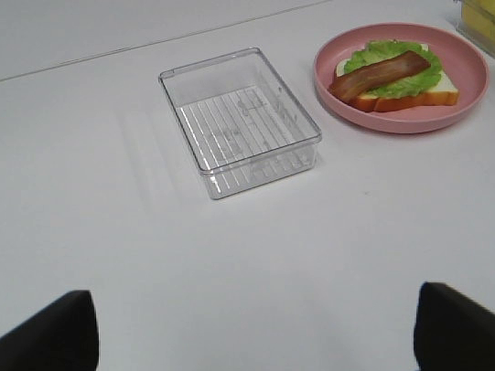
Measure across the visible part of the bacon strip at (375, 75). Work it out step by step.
Real span ~ 12.2 cm
Edge pixels: (332, 94), (421, 56)
Span in pixels = sqrt((421 - 332)**2 + (94 - 56)**2) = 97 px
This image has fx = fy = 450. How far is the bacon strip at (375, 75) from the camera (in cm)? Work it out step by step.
Distance from the camera = focal length * real span / span in pixels = 450 * 12.2 / 97 = 56.6 cm
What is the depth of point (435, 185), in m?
0.473
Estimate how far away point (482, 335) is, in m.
0.090
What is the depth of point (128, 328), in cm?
38.8
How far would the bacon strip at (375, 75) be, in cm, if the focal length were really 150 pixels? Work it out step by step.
Distance from the camera = focal length * real span / span in pixels = 150 * 12.2 / 97 = 18.9 cm
